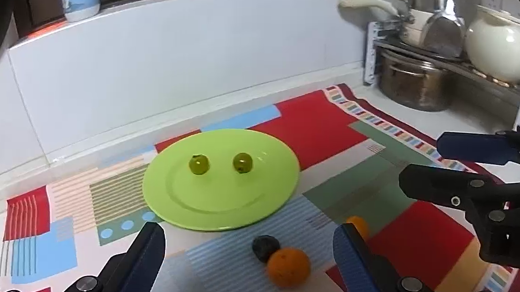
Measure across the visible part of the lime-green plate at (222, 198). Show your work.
True size ≈ 21.1 cm
Edges: (143, 191), (299, 168)
Size in the image = √((299 − 143)² + (191 − 168)²) = 158 px
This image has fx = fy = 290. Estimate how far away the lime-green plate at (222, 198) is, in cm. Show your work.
Depth = focal length × true size / size in the image = 290 × 21.1 / 158 = 38.7 cm
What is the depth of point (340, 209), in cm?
33.9
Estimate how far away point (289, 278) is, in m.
0.240
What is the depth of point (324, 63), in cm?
59.8
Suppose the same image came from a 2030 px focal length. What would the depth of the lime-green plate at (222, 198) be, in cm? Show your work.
Depth = focal length × true size / size in the image = 2030 × 21.1 / 158 = 271.1 cm
